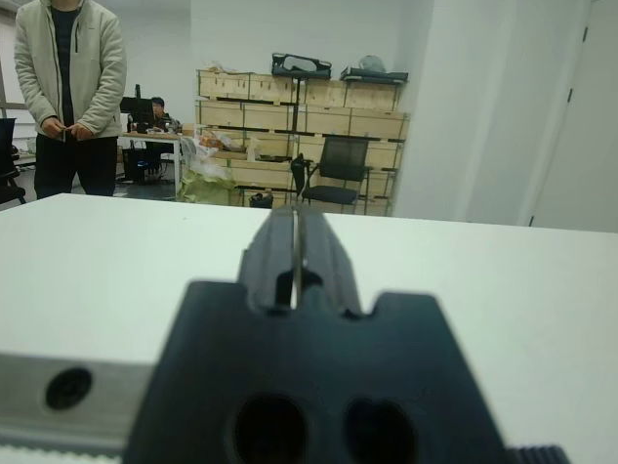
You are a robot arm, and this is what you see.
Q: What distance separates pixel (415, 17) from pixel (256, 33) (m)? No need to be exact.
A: 1.44 m
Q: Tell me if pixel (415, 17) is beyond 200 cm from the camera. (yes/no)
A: yes
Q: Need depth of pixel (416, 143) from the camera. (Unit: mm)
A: 2524 mm
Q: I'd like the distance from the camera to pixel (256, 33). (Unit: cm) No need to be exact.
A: 276 cm
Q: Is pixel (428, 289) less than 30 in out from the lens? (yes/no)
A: yes
